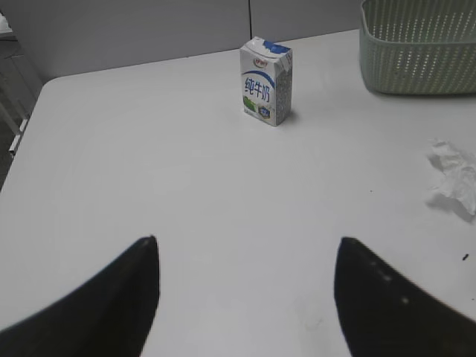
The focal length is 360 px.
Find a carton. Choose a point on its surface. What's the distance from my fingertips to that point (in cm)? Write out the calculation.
Where the fingertips would meet: at (245, 262), depth: about 12.0 cm
Carton: at (265, 81), depth: about 46.9 cm
Forward = object depth - fingertip depth = 46.9 - 12.0 = 34.9 cm
Right of the fingertips: about 3.3 cm
Down from the fingertips: about -14.0 cm
Total distance = sqrt(forward^2 + right^2 + down^2) = sqrt(34.9^2 + 3.3^2 + (-14.0)^2) = 37.7 cm
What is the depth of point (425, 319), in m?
0.07
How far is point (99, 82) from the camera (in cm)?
62.8
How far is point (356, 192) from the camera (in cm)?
42.0
